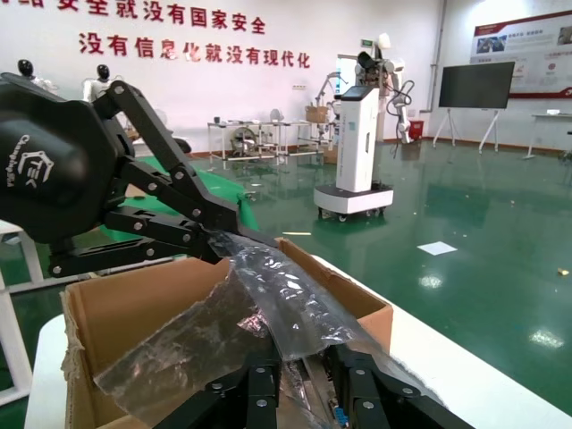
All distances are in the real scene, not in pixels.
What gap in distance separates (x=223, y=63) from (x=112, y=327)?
5.405 meters

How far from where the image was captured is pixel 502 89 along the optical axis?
580.5 centimetres

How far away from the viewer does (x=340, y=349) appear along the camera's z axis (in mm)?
126

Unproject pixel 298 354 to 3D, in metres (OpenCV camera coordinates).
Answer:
(0.004, 0.050, 0.126)

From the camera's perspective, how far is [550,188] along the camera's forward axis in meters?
4.178

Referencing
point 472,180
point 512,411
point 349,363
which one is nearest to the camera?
point 349,363

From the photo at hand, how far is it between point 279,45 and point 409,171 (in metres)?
2.836

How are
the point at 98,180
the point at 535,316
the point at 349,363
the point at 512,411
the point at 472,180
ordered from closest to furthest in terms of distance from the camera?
1. the point at 349,363
2. the point at 98,180
3. the point at 512,411
4. the point at 535,316
5. the point at 472,180

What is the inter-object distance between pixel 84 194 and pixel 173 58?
5.436m

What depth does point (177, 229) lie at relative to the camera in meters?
0.192

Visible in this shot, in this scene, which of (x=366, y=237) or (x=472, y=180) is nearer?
(x=366, y=237)

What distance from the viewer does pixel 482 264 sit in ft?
7.968

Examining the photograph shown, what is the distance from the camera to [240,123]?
5.395 meters

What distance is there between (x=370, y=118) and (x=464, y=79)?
443.7 cm

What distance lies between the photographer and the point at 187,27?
16.064 feet

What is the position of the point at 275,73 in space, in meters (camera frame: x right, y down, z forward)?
(-0.196, -2.299, 5.614)

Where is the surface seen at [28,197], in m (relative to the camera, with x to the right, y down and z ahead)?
(-0.128, -0.010, 0.171)

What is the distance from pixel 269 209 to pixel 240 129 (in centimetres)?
241.9

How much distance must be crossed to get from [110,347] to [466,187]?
14.825ft

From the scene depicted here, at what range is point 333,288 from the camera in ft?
1.571

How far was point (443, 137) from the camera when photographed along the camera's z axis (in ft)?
22.846

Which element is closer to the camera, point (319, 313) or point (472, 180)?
point (319, 313)

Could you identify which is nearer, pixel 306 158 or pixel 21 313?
pixel 21 313
